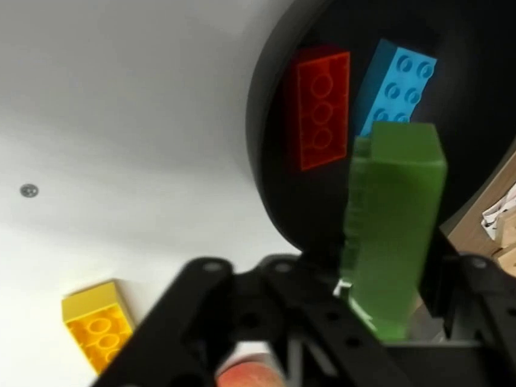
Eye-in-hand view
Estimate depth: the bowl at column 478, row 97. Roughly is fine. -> 0.26 m.
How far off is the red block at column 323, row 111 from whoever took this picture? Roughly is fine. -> 0.24 m.
